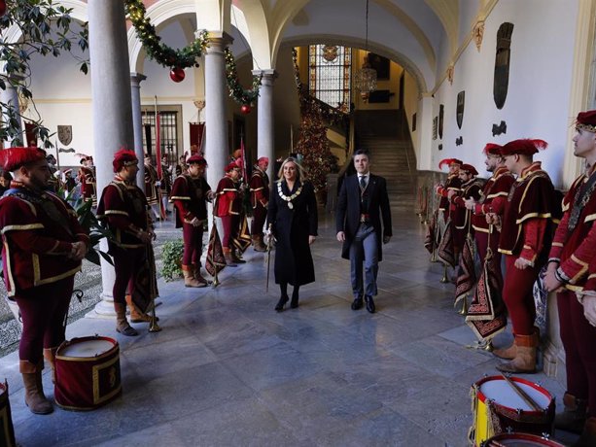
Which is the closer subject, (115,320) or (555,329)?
(555,329)

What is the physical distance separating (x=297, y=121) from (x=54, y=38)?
988cm

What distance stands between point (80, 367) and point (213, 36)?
587cm

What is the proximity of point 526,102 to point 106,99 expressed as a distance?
4.27 metres

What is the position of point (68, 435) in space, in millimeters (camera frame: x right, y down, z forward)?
(-1332, 1233, 2578)

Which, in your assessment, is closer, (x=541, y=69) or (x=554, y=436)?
(x=554, y=436)

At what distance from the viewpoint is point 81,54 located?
1599cm

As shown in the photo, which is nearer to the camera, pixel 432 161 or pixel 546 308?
pixel 546 308

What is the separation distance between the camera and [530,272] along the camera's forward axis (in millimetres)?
3286

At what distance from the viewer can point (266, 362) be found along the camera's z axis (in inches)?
138

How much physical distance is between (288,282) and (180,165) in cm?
922

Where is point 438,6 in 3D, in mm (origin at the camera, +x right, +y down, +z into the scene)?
(2973, -4585, 9466)

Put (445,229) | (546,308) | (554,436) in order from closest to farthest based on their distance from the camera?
(554,436)
(546,308)
(445,229)

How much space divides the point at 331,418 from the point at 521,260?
1738 millimetres

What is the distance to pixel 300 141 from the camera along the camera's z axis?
14096 millimetres

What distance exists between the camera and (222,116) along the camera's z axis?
23.6 feet

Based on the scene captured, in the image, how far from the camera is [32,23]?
3.52 metres

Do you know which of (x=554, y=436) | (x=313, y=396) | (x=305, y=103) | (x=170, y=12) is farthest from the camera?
(x=305, y=103)

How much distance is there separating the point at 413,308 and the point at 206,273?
2968 mm

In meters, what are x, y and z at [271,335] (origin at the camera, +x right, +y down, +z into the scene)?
(-0.24, 1.03, 4.08)

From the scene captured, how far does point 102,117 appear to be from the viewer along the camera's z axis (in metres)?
4.18

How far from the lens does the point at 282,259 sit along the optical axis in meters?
4.74

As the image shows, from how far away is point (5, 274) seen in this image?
2.72 m
